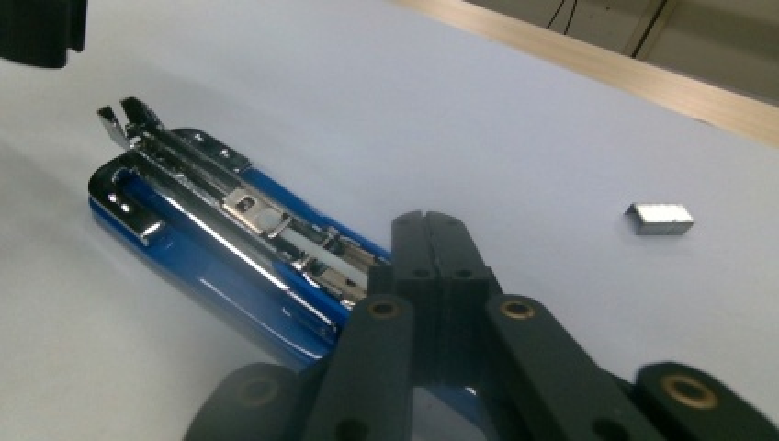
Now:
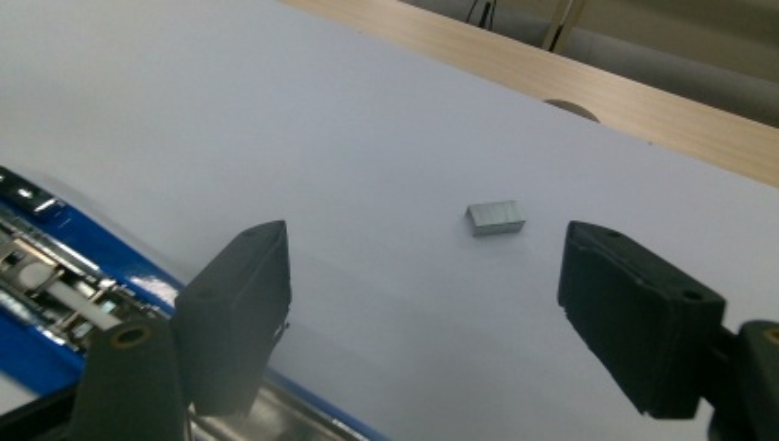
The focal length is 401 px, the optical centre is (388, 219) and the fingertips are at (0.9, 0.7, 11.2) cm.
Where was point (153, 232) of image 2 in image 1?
[326, 202]
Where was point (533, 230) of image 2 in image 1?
[697, 233]
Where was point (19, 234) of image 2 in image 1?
[244, 185]
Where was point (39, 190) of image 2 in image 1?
[235, 153]
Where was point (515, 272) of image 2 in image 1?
[687, 273]
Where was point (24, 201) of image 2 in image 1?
[227, 160]
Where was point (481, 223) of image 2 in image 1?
[650, 220]
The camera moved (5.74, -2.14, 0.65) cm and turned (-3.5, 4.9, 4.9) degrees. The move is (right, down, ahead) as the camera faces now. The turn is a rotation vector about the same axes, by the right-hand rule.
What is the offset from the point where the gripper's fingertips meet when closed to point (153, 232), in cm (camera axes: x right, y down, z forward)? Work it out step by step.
In image 1: (326, 202)
Lens distortion: small
With the camera's turn undone = (326, 202) rotated by (3.5, -4.9, -4.9) degrees = (288, 184)
Disparity in x = 288 - 153 = 135 px
Pixels from centre = 288 - 388 = -100 px
Depth = (focal length * move right - pixels from centre * move ahead) / disparity = (401 * 5.74 - (-100) * 0.65) / 135 = (2301.74 - (-65)) / 135 = 2366.74 / 135 = 17.5 cm
Right of the camera = (x - centre x) * depth / focal length = (153 - 388) * 17.5 / 401 = -10.3 cm
Down from the camera = (y - centre y) * depth / focal length = (232 - 219) * 17.5 / 401 = 0.6 cm
Offset = (right, down, depth) - fingertips = (-10.3, 0.6, 17.5) - (0.9, 0.7, 11.2) = (-11.2, -0.1, 6.3) cm
Between the fingers? no
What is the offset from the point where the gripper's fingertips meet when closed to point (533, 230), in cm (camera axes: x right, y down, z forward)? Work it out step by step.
In image 1: (697, 233)
Lens distortion: small
With the camera's turn undone = (697, 233) rotated by (3.5, -4.9, -4.9) degrees = (645, 185)
Disparity in x = 645 - 533 = 112 px
Pixels from centre = 645 - 388 = 257 px
Depth = (focal length * move right - pixels from centre * move ahead) / disparity = (401 * 5.74 - 257 * 0.65) / 112 = (2301.74 - 167.05) / 112 = 2134.69 / 112 = 19.1 cm
Right of the camera = (x - centre x) * depth / focal length = (533 - 388) * 19.1 / 401 = 6.9 cm
Down from the camera = (y - centre y) * depth / focal length = (230 - 219) * 19.1 / 401 = 0.5 cm
Offset = (right, down, depth) - fingertips = (6.9, 0.5, 19.1) - (0.9, 0.7, 11.2) = (6.0, -0.2, 7.9) cm
Between the fingers? no
